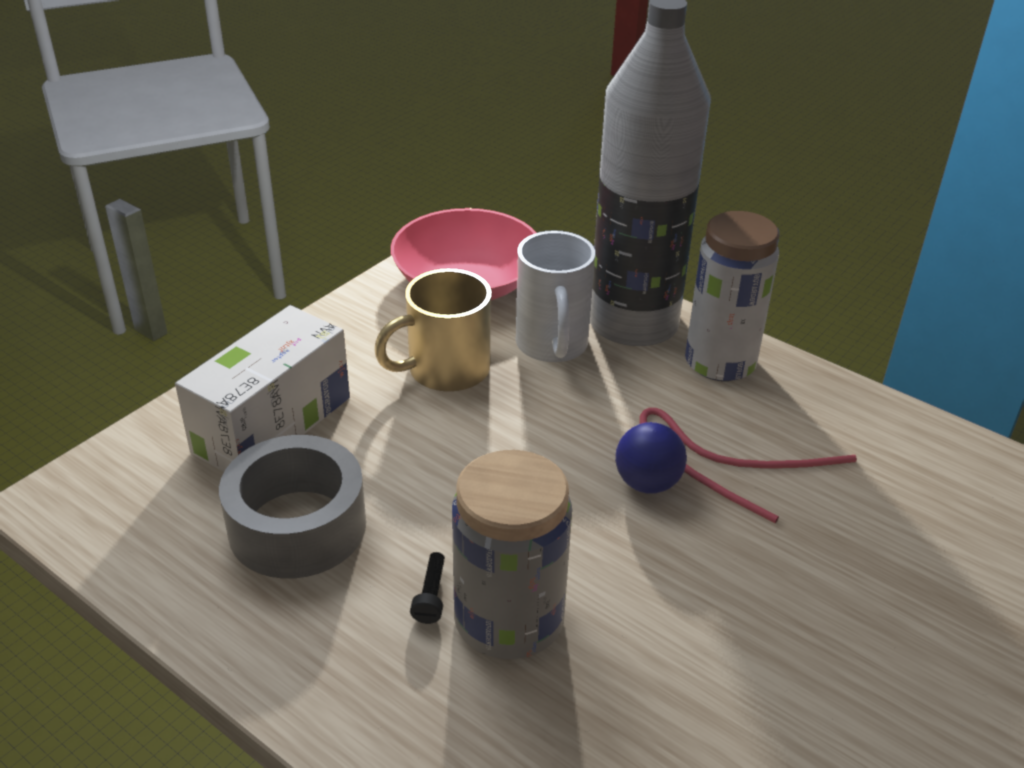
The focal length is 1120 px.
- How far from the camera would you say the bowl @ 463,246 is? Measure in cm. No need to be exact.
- Maybe 117 cm.
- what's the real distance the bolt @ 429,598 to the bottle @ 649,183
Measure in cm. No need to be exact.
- The distance is about 40 cm.
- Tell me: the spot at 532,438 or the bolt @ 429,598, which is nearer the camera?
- The bolt @ 429,598 is closer.
